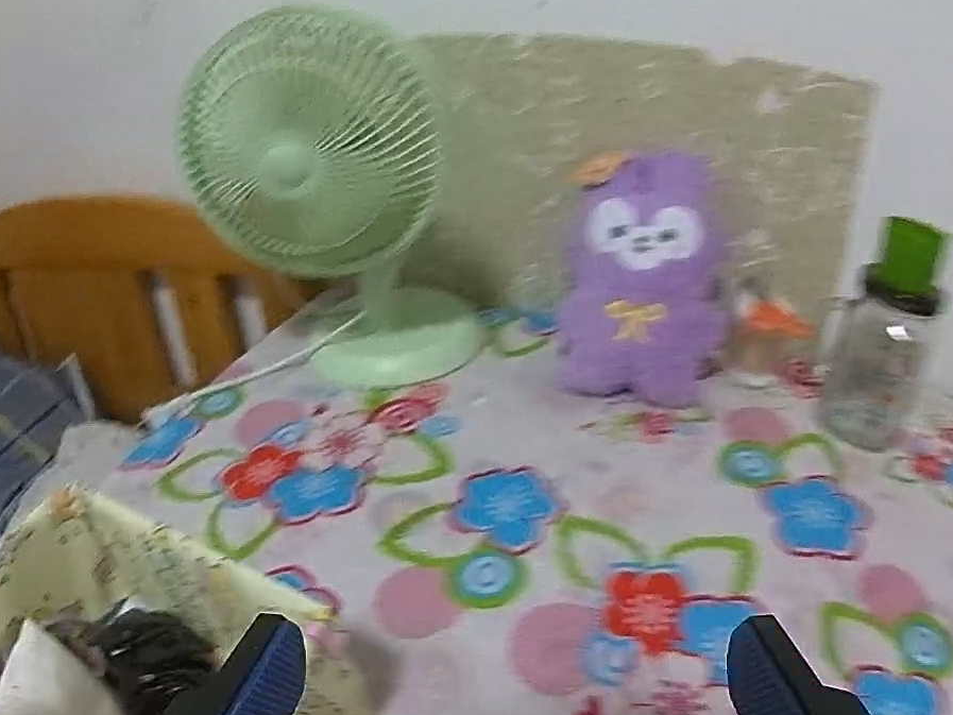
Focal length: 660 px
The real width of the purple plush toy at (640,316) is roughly 12 cm.
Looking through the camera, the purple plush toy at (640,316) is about 51 cm away.
